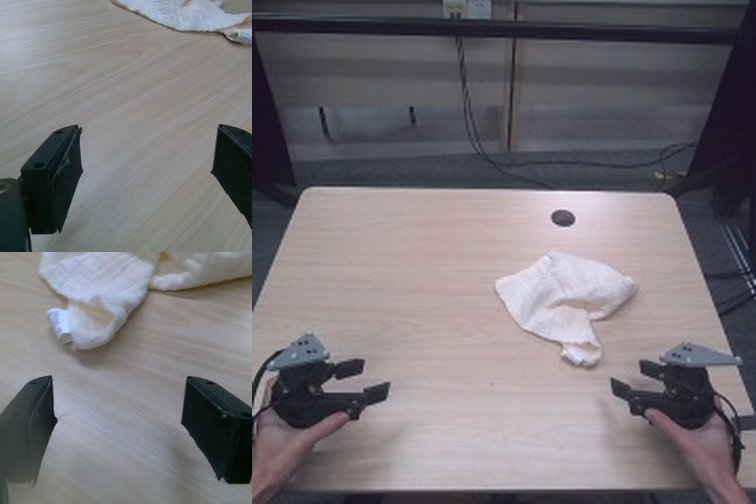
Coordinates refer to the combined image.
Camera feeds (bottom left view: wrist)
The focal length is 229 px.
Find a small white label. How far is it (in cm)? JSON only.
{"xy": [58, 325], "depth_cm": 16.2}
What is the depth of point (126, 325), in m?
0.174
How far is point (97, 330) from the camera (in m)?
0.158
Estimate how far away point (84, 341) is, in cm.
15.5
